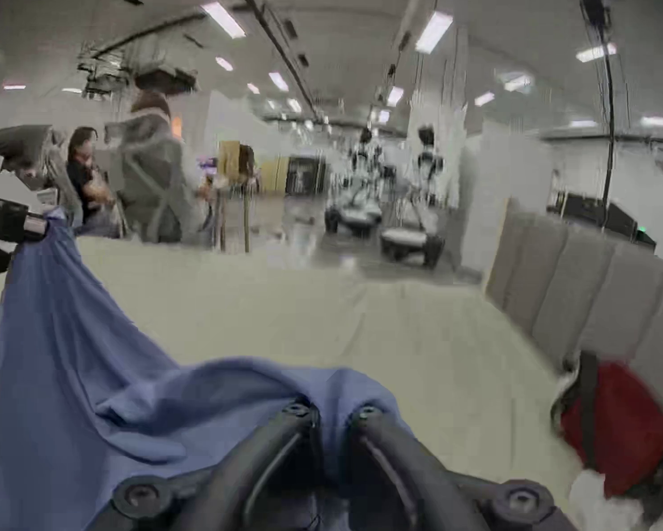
Q1. distance from point column 247, row 93 to point column 302, row 253?
1) 9.56 meters
2) 6.29 meters
A1. 2)

Q2. If you measured from the camera, would point column 452, row 160 or point column 247, row 93 be closer?
1) point column 247, row 93
2) point column 452, row 160
A2. 2)

Q3. What's the distance to point column 302, row 253 from the camera position?
1) 2.66 meters
2) 1.58 meters
3) 4.46 meters
4) 7.48 meters
A3. 1)

Q4. If I drew a straight line from point column 231, row 98 to point column 452, row 160, how long would it be?
1) 11.22 meters
2) 6.40 meters
3) 19.70 meters
A4. 2)

